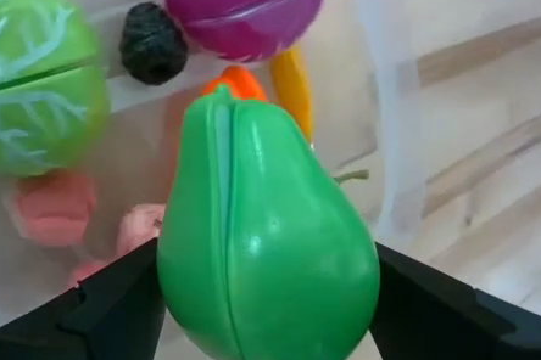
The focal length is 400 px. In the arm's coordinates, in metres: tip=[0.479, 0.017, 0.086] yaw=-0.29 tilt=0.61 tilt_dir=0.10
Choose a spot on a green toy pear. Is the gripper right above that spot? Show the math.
Green toy pear: pixel (260, 238)
Going straight down, the gripper lands at: (160, 213)
Offset right in the picture ≈ -0.020 m, after correcting for the viewing angle (in raw pixels, the point is right of the landing spot)
Offset up in the picture ≈ 0.014 m, after correcting for the viewing angle (in raw pixels, the point is below the landing spot)
Picture right, in the arm's axes = (cos(yaw), sin(yaw)) = (cos(-0.29), sin(-0.29)) = (0.958, -0.286)
Picture up, in the arm's axes = (-sin(yaw), cos(yaw)) = (0.286, 0.958)
Move = offset right * picture right + offset up * picture up = -0.020 * (0.958, -0.286) + 0.014 * (0.286, 0.958) = (-0.015, 0.019) m
Target = tip + move = (0.479, 0.017) + (-0.015, 0.019) = (0.464, 0.036) m
Length of the move = sqrt((-0.015)^2 + 0.019^2) = 0.024 m
Lined up (within 0.02 m)? 0.024 >= 0.02, so no
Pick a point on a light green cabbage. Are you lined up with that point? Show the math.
Light green cabbage: pixel (10, 73)
Going straight down, the gripper lands at: (160, 213)
Offset right in the picture ≈ -0.056 m
Offset up in the picture ≈ 0.049 m
Picture right, in the arm's axes = (cos(yaw), sin(yaw)) = (cos(-0.29), sin(-0.29)) = (0.958, -0.286)
Picture up, in the arm's axes = (-sin(yaw), cos(yaw)) = (0.286, 0.958)
Move = offset right * picture right + offset up * picture up = -0.056 * (0.958, -0.286) + 0.049 * (0.286, 0.958) = (-0.040, 0.063) m
Target = tip + move = (0.479, 0.017) + (-0.040, 0.063) = (0.439, 0.080) m
Length of the move = sqrt((-0.040)^2 + 0.063^2) = 0.075 m
Lined up (within 0.02 m)? 0.075 >= 0.02, so no
